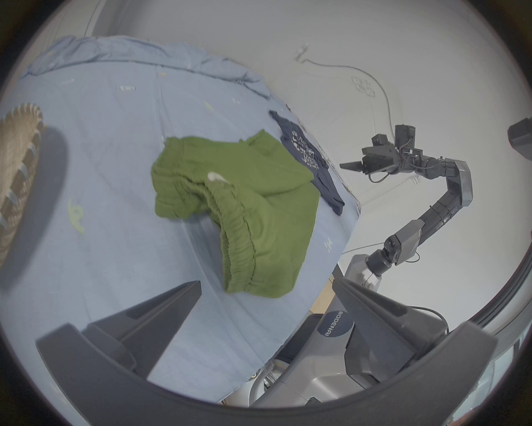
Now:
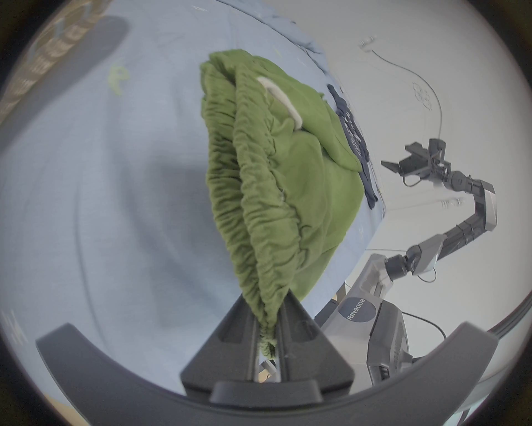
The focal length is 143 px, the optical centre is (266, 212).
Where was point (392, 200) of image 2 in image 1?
[364, 193]
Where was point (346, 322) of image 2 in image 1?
[323, 339]
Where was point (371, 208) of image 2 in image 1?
[339, 214]
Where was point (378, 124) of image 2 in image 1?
[329, 128]
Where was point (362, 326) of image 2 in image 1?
[339, 340]
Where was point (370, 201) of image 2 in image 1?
[336, 209]
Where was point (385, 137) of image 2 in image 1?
[339, 138]
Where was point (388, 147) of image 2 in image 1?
[344, 147]
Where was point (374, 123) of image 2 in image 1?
[325, 128]
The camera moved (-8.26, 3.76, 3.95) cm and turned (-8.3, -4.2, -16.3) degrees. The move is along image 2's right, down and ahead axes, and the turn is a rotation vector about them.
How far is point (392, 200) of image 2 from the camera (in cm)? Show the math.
Match in image 1: (364, 193)
Lens distortion: too large to triangulate
Estimated depth ≈ 74.8 cm
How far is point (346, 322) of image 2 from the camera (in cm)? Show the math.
Match in image 1: (323, 339)
Lens distortion: too large to triangulate
Estimated depth ≈ 19.1 cm
